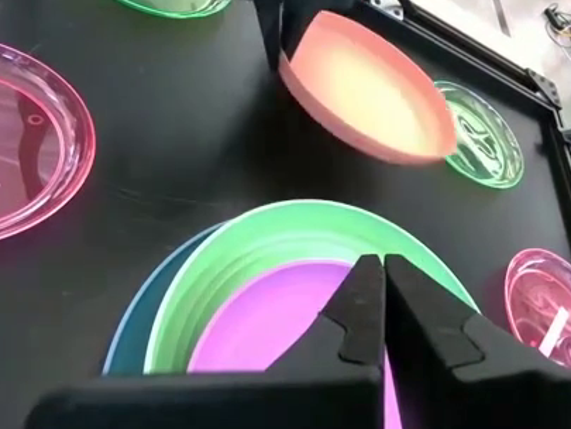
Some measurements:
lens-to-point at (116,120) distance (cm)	35.8
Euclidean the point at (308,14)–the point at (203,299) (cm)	20.2
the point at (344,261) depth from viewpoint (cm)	32.8
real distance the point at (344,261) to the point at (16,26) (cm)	30.6
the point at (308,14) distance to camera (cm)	31.4
